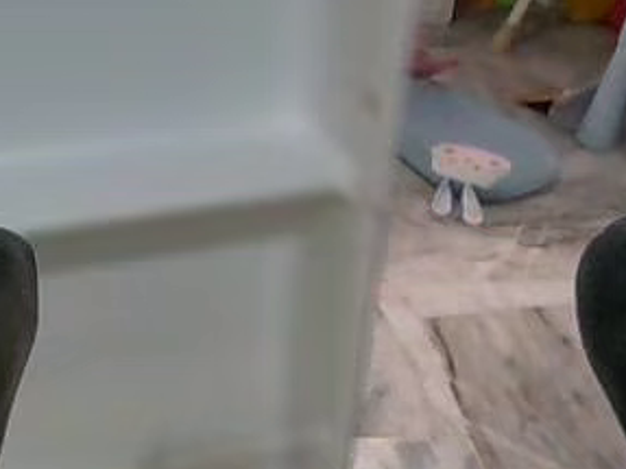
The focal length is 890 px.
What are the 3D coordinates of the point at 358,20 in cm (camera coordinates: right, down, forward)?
(2.6, -12.6, 52.7)

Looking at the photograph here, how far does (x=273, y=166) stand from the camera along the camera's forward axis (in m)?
0.562

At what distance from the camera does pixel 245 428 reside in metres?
0.707

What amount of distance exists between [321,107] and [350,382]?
21.7 cm

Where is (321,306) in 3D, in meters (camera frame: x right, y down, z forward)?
(0.005, 0.052, 0.636)

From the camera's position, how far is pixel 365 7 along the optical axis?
0.521 m

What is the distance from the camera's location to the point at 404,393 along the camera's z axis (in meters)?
1.273

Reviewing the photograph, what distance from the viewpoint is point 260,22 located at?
0.528 meters

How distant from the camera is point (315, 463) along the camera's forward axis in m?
0.744

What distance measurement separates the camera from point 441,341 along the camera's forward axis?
1377 millimetres

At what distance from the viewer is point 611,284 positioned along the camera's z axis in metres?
0.106

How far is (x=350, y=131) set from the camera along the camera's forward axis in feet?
1.834

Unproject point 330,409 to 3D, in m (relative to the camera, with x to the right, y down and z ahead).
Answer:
(0.012, 0.136, 0.694)
